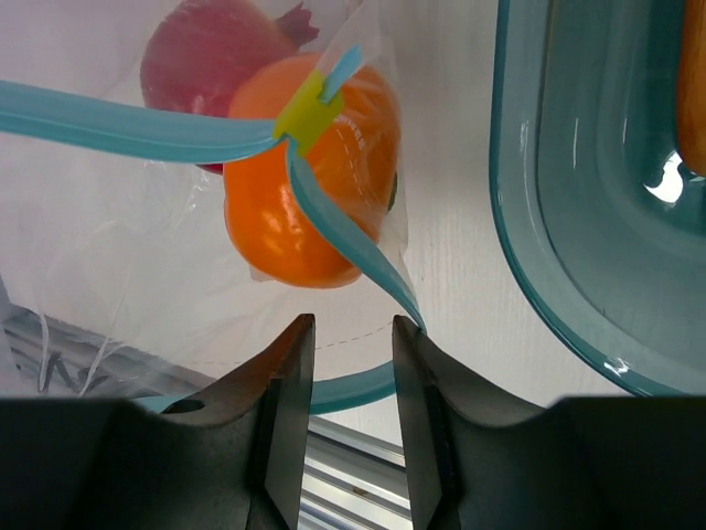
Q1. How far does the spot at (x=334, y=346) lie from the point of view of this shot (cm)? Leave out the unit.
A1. 30.3

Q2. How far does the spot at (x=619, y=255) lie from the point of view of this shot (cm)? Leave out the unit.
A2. 19.1

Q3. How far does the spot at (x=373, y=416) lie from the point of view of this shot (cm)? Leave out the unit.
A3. 30.4

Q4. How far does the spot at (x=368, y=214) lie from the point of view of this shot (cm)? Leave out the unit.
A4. 14.4

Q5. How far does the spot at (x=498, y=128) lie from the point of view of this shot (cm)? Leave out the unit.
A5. 13.0

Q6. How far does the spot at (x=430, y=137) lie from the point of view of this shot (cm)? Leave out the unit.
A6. 22.5

